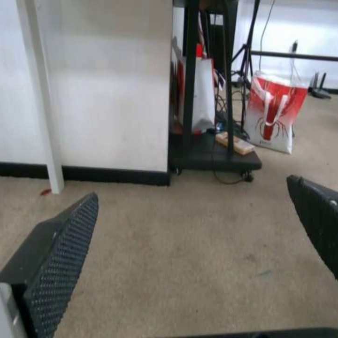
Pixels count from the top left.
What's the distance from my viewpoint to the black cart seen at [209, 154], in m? 1.015 m
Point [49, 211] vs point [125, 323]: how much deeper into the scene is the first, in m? 0.288 m
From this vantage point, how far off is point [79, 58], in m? 0.789 m
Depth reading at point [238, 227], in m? 0.762 m
